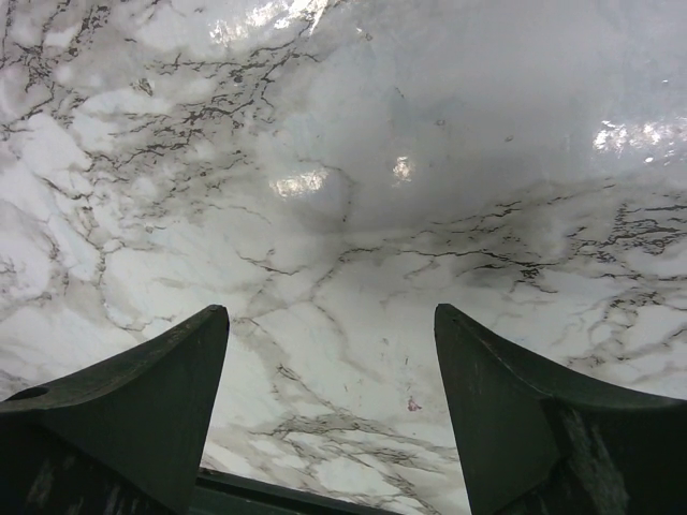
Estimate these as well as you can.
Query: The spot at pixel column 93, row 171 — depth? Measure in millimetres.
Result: Its depth is about 194 millimetres.
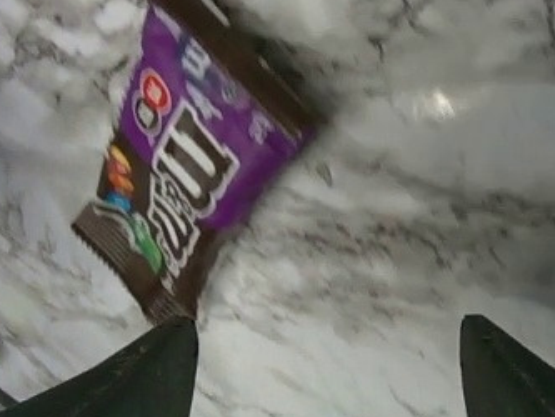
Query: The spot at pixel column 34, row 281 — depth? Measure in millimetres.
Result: Its depth is about 388 millimetres.
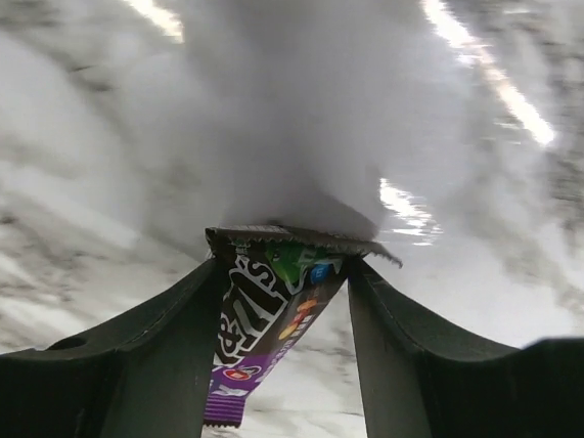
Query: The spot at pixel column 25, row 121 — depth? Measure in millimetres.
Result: Its depth is about 117 millimetres.
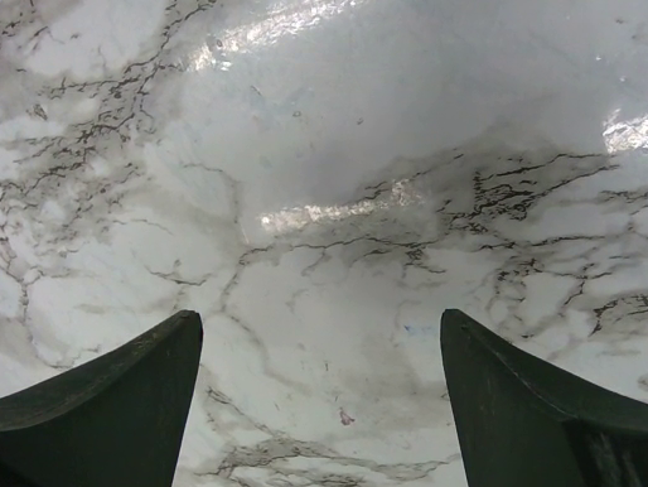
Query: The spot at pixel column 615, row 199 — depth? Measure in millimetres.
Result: Its depth is about 140 millimetres.
